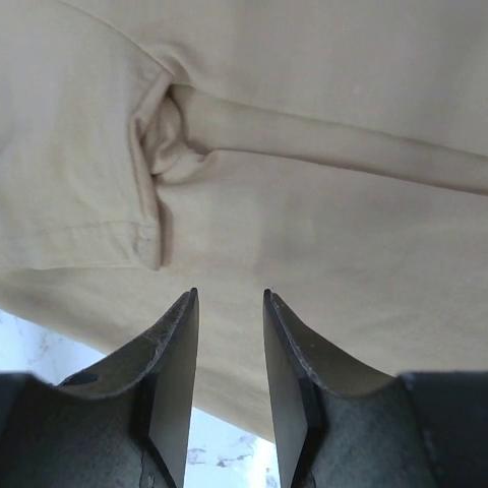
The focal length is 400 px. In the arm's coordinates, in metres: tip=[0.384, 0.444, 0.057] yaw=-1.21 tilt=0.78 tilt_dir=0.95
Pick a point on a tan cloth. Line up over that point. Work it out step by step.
Tan cloth: at (351, 157)
Going straight down, the gripper lands at: (268, 274)
Offset right in the image ≈ 0.034 m
Offset up in the image ≈ 0.051 m
Image right, in the arm's axes = (cos(yaw), sin(yaw)) = (cos(-1.21), sin(-1.21)) = (0.353, -0.936)
Image up, in the arm's axes = (-sin(yaw), cos(yaw)) = (0.936, 0.353)
Move = offset right × image right + offset up × image up = 0.034 × (0.353, -0.936) + 0.051 × (0.936, 0.353) = (0.060, -0.014) m
New position = tip + move = (0.384, 0.444) + (0.060, -0.014) = (0.444, 0.430) m
Distance to move = √(0.060² + (-0.014)²) = 0.062 m
Already lined up (within 0.02 m)? 0.062 ≥ 0.02, so no
